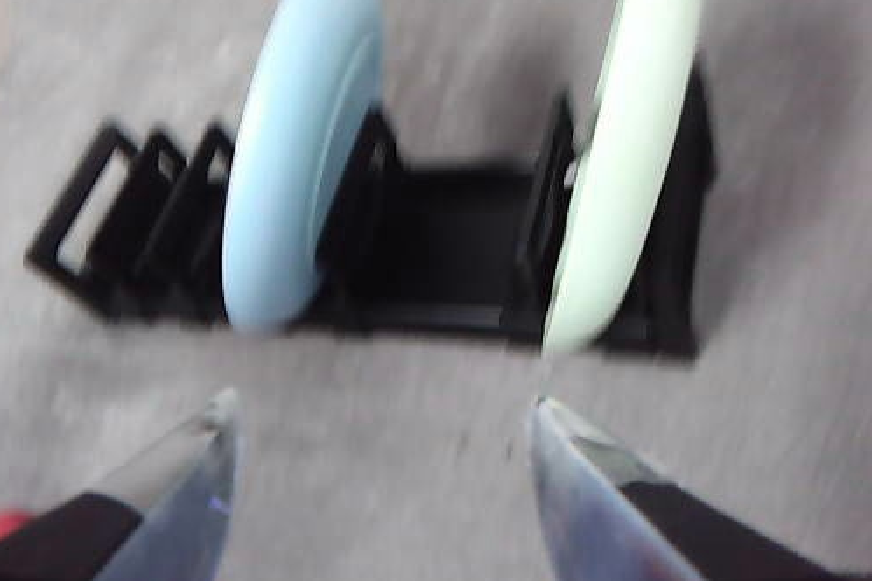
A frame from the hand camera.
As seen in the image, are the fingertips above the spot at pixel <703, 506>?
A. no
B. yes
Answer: B. yes
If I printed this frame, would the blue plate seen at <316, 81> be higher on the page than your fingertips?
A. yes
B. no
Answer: A. yes
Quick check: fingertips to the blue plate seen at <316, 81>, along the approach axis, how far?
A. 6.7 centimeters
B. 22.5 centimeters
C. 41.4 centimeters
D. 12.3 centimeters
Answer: B. 22.5 centimeters
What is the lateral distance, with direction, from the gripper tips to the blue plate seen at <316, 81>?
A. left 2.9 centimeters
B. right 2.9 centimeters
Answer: A. left 2.9 centimeters
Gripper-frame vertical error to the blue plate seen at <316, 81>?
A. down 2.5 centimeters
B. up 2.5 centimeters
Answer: B. up 2.5 centimeters
